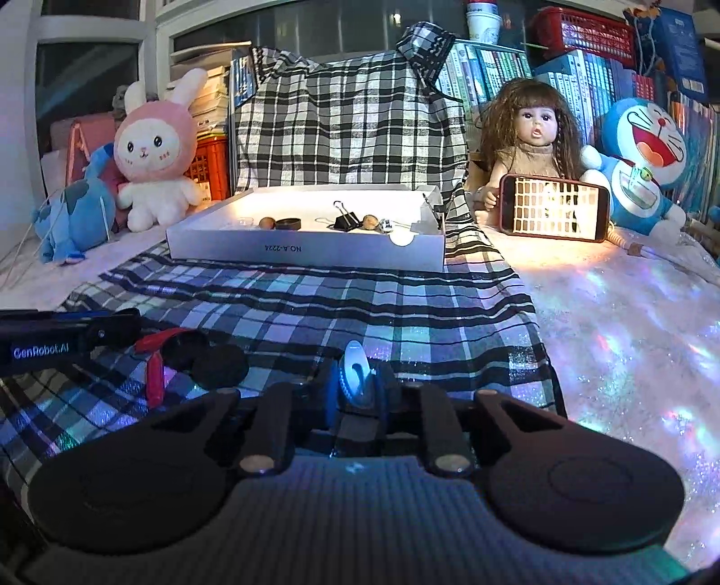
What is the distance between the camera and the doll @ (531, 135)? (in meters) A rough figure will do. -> Estimated at 0.40 m.
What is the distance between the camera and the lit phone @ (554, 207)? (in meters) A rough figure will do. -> Estimated at 0.38 m.
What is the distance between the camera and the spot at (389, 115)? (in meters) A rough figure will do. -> Estimated at 0.48 m.
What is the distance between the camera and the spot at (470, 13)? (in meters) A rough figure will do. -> Estimated at 0.51 m.
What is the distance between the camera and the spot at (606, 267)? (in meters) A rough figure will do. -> Estimated at 0.29 m.
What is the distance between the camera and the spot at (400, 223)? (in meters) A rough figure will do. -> Estimated at 0.42 m.
